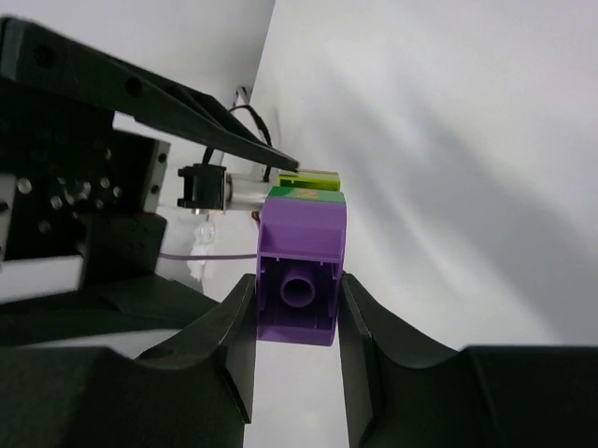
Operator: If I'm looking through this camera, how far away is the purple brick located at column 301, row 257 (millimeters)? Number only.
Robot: 132
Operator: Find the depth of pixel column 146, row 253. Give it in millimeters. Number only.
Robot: 226
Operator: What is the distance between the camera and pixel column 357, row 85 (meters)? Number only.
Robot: 0.443
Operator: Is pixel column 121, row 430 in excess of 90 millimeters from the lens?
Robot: No.
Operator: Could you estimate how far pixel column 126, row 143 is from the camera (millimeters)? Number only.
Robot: 201
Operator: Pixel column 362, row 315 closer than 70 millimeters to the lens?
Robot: No.
